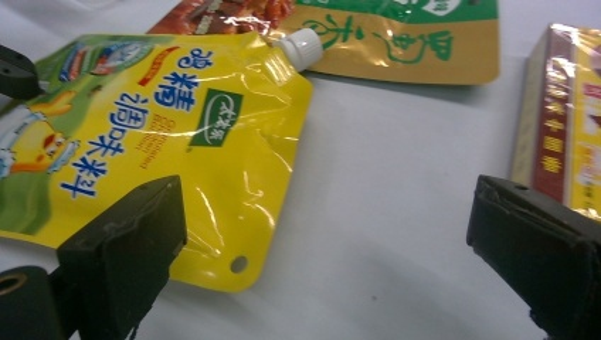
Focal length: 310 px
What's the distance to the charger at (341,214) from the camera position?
I can't spot any charger.
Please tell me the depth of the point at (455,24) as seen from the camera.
Roughly 0.19 m from the viewpoint.
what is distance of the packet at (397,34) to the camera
0.20 m.
